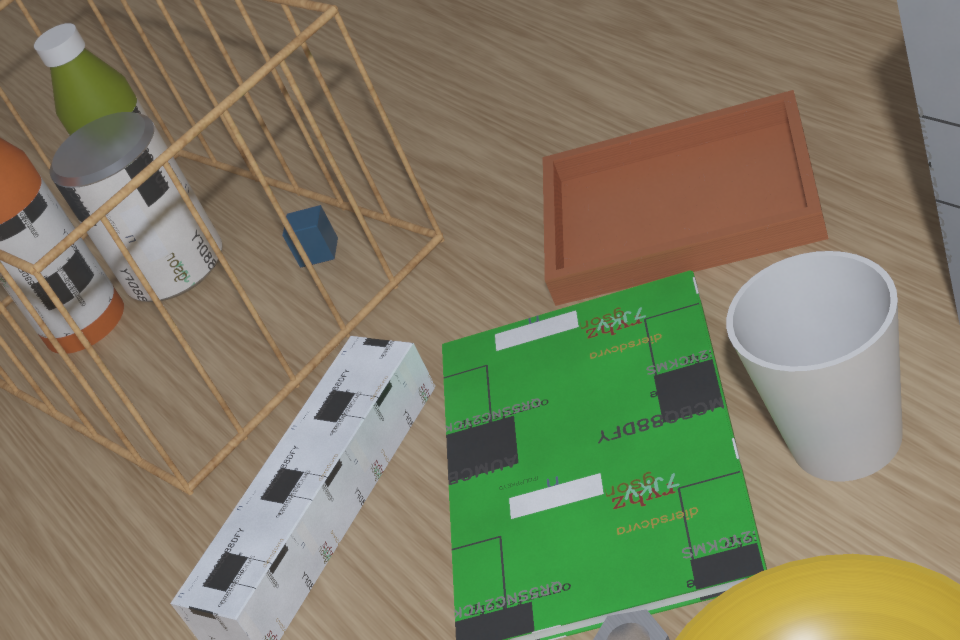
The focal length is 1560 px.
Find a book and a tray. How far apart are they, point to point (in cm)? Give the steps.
Book: at (592, 467), depth: about 79.3 cm
Tray: at (679, 199), depth: about 93.6 cm
Offset in the image plane: about 16.0 cm
Depth offset = 93.6 - 79.3 = 14.3 cm
Distance = sqrt(offset in the image plane^2 + depth offset^2) = sqrt(16.0^2 + 14.3^2) = 21.5 cm
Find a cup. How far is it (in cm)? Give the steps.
Pixel: (818, 326)
Edges: (809, 253), (818, 477)
Apparent size = sqrt((818 - 809)^2 + (477 - 253)^2) = 224 px
True size: about 10.7 cm
Depth = focal length * true size / apparent size = 1560 * 10.7 / 224 = 74.5 cm
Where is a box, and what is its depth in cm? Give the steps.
Pixel: (306, 494)
Edges: (265, 464), (351, 522)
Apparent size = sqrt((351 - 265)^2 + (522 - 464)^2) = 104 px
True size: about 5.6 cm
Depth = focal length * true size / apparent size = 1560 * 5.6 / 104 = 84.0 cm
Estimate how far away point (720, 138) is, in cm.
96.4
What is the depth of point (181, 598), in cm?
78.5
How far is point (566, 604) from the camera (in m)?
0.74
